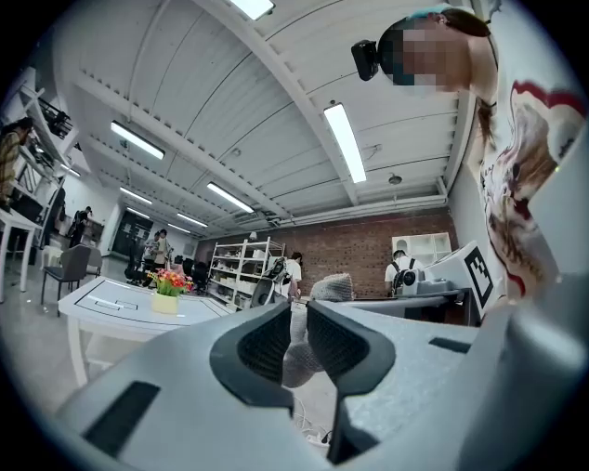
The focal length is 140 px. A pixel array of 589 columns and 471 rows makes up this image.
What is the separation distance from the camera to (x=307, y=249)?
11.815ft

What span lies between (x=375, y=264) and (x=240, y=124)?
3.412m

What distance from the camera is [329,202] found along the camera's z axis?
3.330 metres

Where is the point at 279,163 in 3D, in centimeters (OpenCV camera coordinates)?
(-28.3, -131.1, 239.8)

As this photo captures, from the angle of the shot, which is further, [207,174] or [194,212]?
[194,212]

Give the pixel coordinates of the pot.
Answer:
[166, 303]

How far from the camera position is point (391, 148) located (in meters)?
1.650

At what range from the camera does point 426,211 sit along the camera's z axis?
2.241m

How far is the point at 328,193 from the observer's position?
3.026 m

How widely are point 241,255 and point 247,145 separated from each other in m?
2.917

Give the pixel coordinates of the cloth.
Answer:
[300,344]

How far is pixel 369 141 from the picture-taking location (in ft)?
5.449

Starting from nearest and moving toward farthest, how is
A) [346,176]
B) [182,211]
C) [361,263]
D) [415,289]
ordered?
[415,289], [346,176], [361,263], [182,211]

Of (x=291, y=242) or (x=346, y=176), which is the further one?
(x=291, y=242)

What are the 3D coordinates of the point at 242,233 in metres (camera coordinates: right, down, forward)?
(-2.089, -0.072, 5.409)

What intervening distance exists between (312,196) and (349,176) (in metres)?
1.061

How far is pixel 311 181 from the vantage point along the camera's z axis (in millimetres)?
2750

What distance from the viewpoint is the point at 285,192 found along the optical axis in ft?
10.615

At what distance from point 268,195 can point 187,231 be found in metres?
4.662
